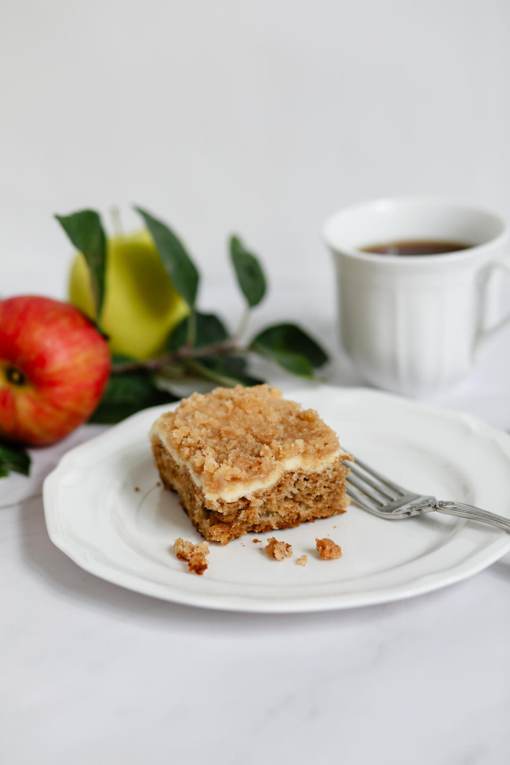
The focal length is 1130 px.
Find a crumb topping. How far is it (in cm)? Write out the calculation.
Position in the image: (245, 436)
Edges: (151, 435), (338, 443)
Span in pixels = √((338 − 151)² + (443 − 435)²) = 187 px
Actual span ≈ 7.5 cm
Distance from the camera = focal length × actual span / span in pixels = 1130 × 7.5 / 187 = 45.3 cm
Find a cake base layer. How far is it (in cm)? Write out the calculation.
Position in the image: (261, 503)
Edges: (164, 485), (348, 500)
Span in pixels = √((348 − 164)² + (500 − 485)²) = 185 px
Actual span ≈ 7.3 cm
Distance from the camera = focal length × actual span / span in pixels = 1130 × 7.3 / 185 = 44.6 cm
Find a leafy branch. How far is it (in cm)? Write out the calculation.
Position in the image: (196, 329)
Edges: (57, 217), (311, 377)
Span in pixels = √((311 − 57)² + (377 − 217)²) = 300 px
Actual span ≈ 15.4 cm
Distance from the camera = focal length × actual span / span in pixels = 1130 × 15.4 / 300 = 58.0 cm
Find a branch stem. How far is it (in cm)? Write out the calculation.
Position in the image: (179, 356)
Edges: (111, 370), (245, 349)
Span in pixels = √((245 − 111)² + (370 − 349)²) = 136 px
Actual span ≈ 7.0 cm
Distance from the camera = focal length × actual span / span in pixels = 1130 × 7.0 / 136 = 58.2 cm
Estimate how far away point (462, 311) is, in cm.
53.2
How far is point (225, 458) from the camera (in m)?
0.439
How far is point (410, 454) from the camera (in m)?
0.491
